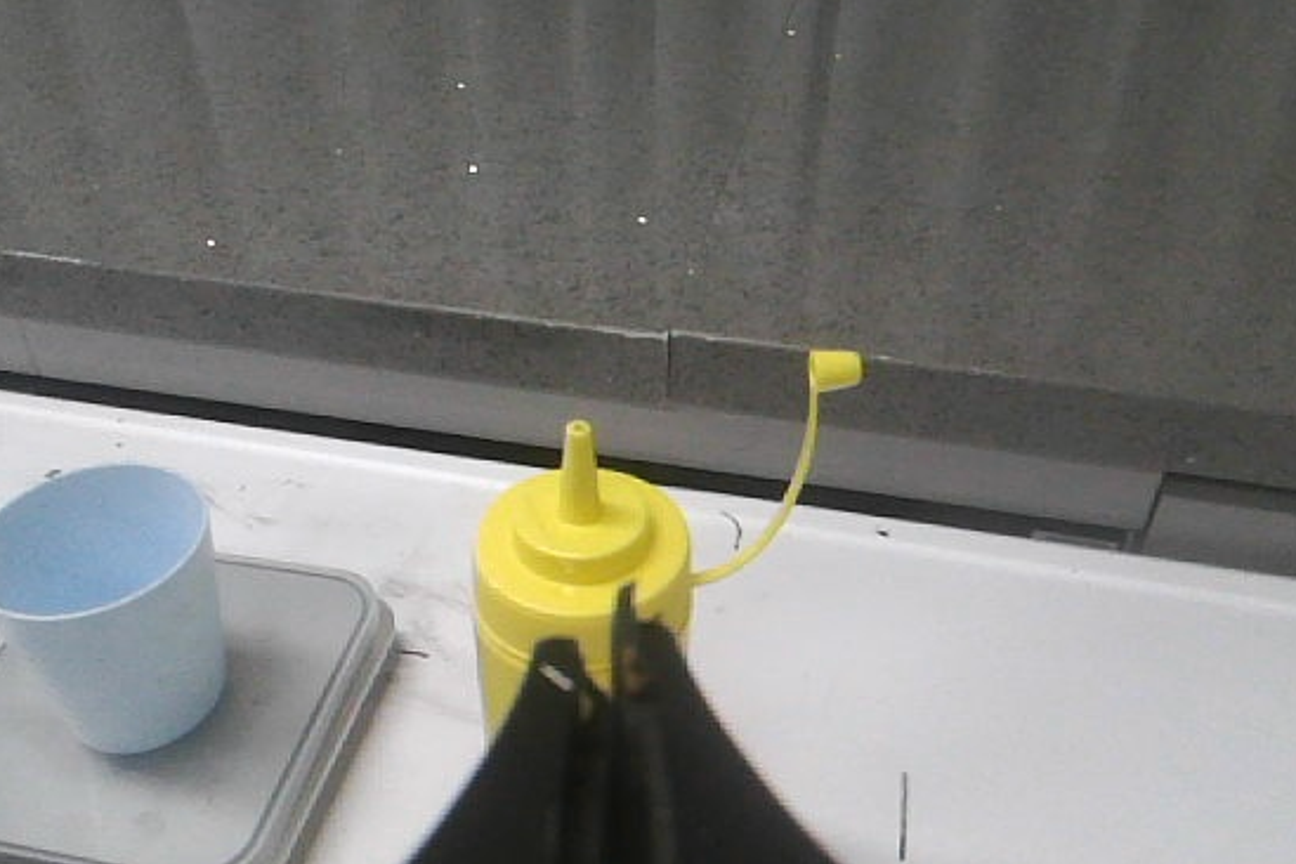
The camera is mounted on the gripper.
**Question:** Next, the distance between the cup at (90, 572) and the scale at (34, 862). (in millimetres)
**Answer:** around 96 mm

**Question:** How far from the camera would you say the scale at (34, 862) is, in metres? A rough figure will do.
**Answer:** around 0.39 m

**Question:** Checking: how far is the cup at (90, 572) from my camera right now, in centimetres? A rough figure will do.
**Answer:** around 41 cm

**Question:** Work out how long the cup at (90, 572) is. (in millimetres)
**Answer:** around 98 mm

